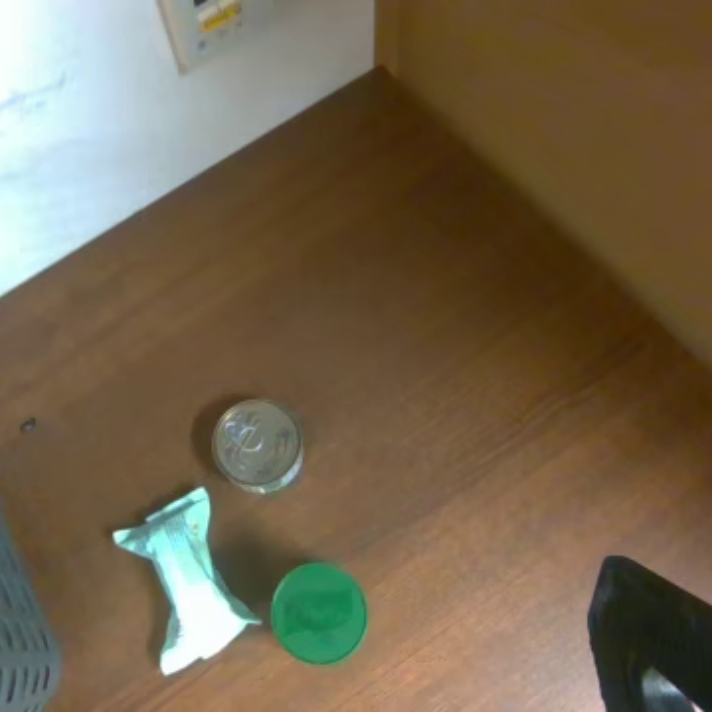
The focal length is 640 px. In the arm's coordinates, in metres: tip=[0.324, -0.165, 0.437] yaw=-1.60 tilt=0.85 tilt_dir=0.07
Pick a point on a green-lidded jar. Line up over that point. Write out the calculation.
Green-lidded jar: pixel (319, 600)
Spot straight below the gripper: (329, 627)
Offset right in the image ≈ -0.006 m
Offset up in the image ≈ 0.017 m
Image right, in the arm's axes = (cos(yaw), sin(yaw)) = (cos(-1.60), sin(-1.60)) = (-0.029, -1.000)
Image up, in the arm's axes = (-sin(yaw), cos(yaw)) = (1.000, -0.029)
Move = offset right × image right + offset up × image up = -0.006 × (-0.029, -1.000) + 0.017 × (1.000, -0.029) = (0.017, 0.006) m
Target = tip + move = (0.324, -0.165) + (0.017, 0.006) = (0.341, -0.159) m
Distance to move = √(0.017² + 0.006²) = 0.018 m
Lined up before moving (within 0.02 m)? 0.018 < 0.02, so yes
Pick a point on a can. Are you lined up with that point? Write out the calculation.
Can: pixel (258, 436)
Spot straight below the gripper: (329, 627)
Offset right in the image ≈ -0.056 m
Offset up in the image ≈ 0.149 m
Image right, in the arm's axes = (cos(yaw), sin(yaw)) = (cos(-1.60), sin(-1.60)) = (-0.029, -1.000)
Image up, in the arm's axes = (-sin(yaw), cos(yaw)) = (1.000, -0.029)
Move = offset right × image right + offset up × image up = -0.056 × (-0.029, -1.000) + 0.149 × (1.000, -0.029) = (0.151, 0.052) m
Target = tip + move = (0.324, -0.165) + (0.151, 0.052) = (0.475, -0.113) m
Distance to move = √(0.151² + 0.052²) = 0.160 m
Lined up (within 0.02 m)? 0.160 ≥ 0.02, so no
